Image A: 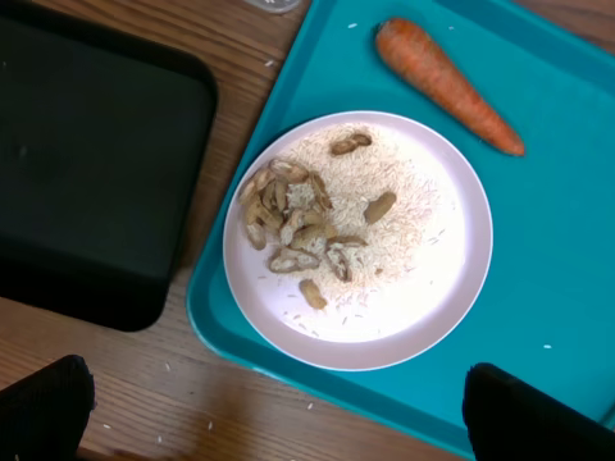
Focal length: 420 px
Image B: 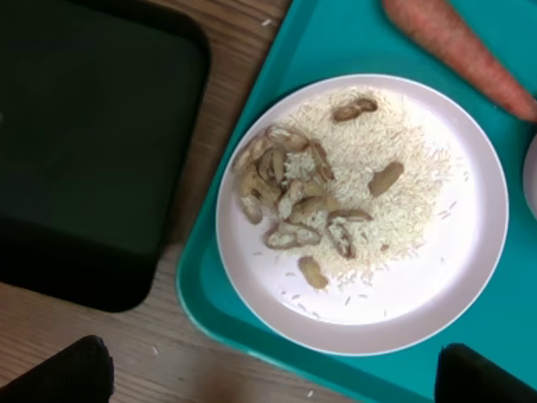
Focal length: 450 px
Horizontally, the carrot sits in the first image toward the right.
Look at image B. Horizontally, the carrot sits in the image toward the right.
